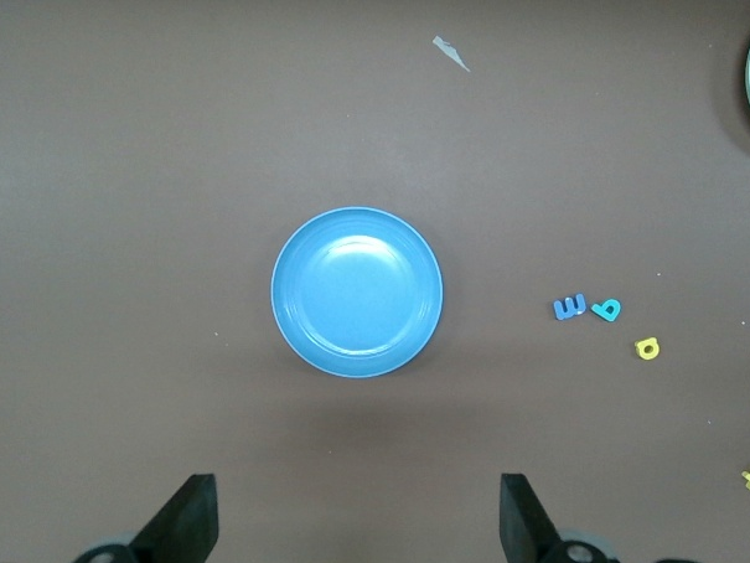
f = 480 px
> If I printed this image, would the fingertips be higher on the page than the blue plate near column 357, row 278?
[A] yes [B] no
B
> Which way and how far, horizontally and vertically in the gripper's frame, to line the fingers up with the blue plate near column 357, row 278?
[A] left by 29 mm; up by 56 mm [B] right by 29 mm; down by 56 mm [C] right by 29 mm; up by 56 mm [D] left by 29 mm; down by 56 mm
A
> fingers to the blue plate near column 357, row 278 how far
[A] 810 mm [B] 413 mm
B
